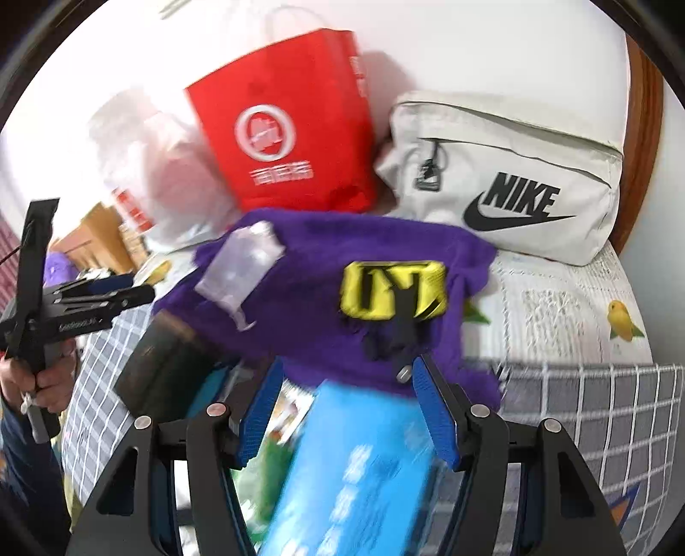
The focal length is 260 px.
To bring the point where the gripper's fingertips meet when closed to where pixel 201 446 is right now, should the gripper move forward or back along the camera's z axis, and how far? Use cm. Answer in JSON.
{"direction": "back", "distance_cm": 7.6}

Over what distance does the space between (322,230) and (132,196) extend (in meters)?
0.327

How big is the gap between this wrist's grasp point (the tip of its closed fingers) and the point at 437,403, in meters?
0.057

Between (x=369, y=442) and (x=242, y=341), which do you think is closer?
(x=369, y=442)

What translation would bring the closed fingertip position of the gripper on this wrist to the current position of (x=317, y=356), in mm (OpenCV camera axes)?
(-31, 26, 117)

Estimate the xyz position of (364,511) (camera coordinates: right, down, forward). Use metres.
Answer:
(0.009, 0.127, 0.112)

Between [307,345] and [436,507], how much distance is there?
19.1 centimetres

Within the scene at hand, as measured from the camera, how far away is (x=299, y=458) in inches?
5.66

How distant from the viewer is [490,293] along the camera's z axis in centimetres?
25.6

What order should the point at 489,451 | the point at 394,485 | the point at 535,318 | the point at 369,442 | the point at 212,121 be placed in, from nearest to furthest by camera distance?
the point at 489,451 < the point at 394,485 < the point at 369,442 < the point at 535,318 < the point at 212,121

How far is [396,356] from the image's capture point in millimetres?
221

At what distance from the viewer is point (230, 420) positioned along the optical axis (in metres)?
0.067

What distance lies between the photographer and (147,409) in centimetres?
18.2

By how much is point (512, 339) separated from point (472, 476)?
0.218 m

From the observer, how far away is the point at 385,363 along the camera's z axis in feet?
0.744

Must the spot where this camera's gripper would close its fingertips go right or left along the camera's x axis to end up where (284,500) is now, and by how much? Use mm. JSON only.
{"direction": "left", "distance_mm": 41}

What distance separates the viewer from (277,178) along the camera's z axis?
34.6 cm

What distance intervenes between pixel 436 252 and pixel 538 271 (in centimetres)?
13.6

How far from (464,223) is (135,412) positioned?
0.407 meters

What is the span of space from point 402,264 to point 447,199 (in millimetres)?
95

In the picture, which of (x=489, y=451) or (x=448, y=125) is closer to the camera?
(x=489, y=451)

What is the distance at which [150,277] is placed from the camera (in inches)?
16.26

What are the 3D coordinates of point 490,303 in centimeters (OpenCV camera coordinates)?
(15.1, 1.2, 24.9)

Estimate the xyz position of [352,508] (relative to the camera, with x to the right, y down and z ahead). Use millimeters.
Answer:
(3, 126, 114)

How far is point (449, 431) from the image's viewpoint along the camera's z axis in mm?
67

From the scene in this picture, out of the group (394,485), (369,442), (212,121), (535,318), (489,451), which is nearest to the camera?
(489,451)

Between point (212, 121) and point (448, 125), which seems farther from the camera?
point (212, 121)
